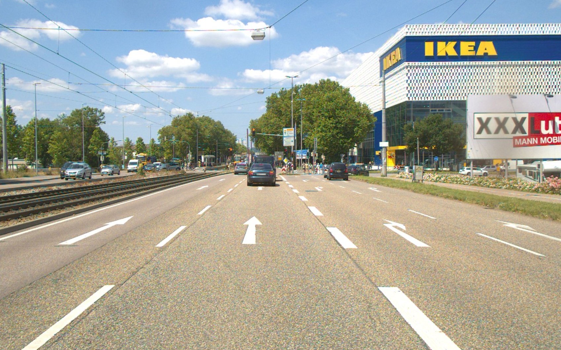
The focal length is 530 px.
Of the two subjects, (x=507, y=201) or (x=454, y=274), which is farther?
(x=507, y=201)

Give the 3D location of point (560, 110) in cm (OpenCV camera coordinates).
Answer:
(1938, -428, 3698)

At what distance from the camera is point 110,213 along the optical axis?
628 inches

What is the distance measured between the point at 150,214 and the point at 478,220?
9.19m

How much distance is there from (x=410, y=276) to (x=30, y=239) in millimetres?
7513

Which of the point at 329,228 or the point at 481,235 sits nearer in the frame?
the point at 481,235

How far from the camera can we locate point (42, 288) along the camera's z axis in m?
6.50

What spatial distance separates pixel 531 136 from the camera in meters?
37.1

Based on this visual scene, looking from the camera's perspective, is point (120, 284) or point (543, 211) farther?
point (543, 211)

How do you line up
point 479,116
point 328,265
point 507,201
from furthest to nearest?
point 479,116, point 507,201, point 328,265

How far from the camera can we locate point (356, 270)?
298 inches

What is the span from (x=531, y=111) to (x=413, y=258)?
3269cm

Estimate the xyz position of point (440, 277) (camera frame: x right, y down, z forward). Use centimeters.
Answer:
(213, 130, 715)

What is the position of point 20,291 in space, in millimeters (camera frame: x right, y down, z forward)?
(-3050, 1304, 6242)

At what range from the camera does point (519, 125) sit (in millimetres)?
37027

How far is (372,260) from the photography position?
826 cm

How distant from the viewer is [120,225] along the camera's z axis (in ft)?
41.9

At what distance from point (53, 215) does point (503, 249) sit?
1226 centimetres

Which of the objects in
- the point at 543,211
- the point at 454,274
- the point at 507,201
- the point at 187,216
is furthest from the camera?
the point at 507,201

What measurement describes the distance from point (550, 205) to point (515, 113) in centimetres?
2231

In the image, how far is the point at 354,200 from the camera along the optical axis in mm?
21367

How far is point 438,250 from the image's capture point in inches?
369

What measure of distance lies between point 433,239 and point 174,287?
601 cm
